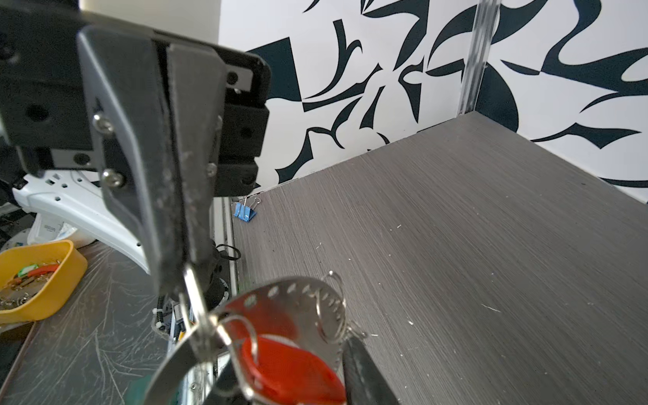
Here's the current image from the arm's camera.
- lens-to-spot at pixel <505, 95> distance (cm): 69.8
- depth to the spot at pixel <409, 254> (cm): 48.5
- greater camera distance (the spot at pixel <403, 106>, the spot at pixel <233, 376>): spot at pixel <403, 106>
